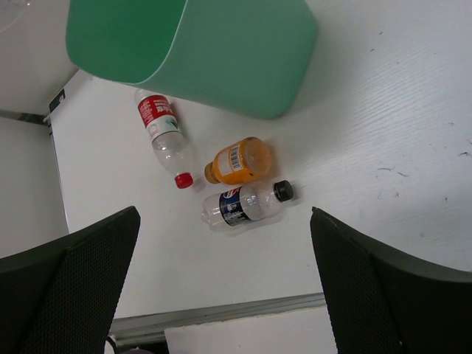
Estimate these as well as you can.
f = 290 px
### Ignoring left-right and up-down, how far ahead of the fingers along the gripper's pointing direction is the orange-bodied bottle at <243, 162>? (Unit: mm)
203 mm

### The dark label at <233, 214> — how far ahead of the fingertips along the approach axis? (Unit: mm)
163 mm

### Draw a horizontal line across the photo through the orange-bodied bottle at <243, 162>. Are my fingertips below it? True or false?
true

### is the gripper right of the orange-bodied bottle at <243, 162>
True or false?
false

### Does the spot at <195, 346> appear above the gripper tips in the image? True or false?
false

